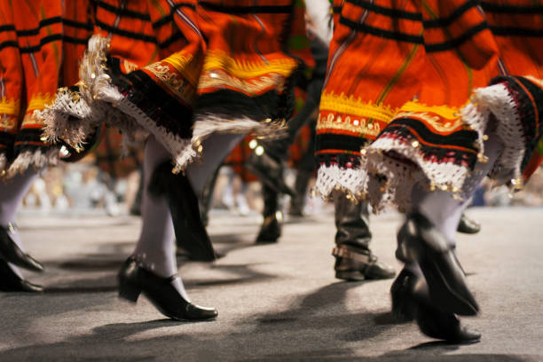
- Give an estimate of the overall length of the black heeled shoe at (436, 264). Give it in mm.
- 219 millimeters
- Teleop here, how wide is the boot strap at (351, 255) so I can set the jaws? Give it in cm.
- 2.9 centimeters
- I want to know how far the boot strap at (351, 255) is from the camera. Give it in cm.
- 257.8 centimeters
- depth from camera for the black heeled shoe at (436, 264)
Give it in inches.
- 61.8 inches
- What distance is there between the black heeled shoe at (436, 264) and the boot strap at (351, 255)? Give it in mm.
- 1013 millimeters
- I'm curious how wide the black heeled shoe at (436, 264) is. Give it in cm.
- 6.9 centimeters
